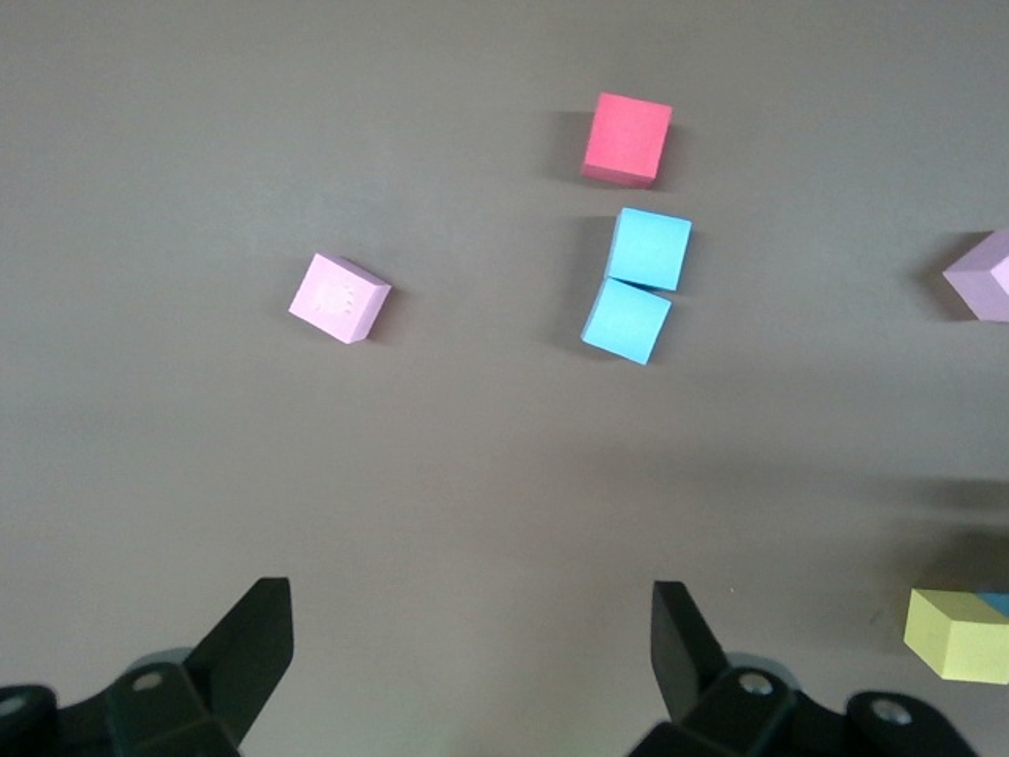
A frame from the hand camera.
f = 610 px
If an object at the centre and the yellow block at <954, 630> were listed from right to left, would the yellow block at <954, 630> be listed before or after the centre object? Answer in JSON. -> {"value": "before"}
If this photo were mirrored horizontally, would the light blue block at <628, 314> appear to the left or right of the pink block at <338, 298>? Answer in JSON. -> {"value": "left"}
If the light blue block at <628, 314> shifted slightly left in the frame, would the horizontal distance between the light blue block at <628, 314> and the yellow block at <954, 630> shrink? Answer in JSON. -> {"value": "no"}
Slicing the image top to bottom at a point between the pink block at <338, 298> and the pink cube at <979, 276>, would the pink cube at <979, 276> be in the left or right half? Answer in JSON. -> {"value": "right"}
Looking at a transparency of this image from the side where it reads correctly, is the pink cube at <979, 276> to the right or left? Answer in JSON. -> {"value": "right"}
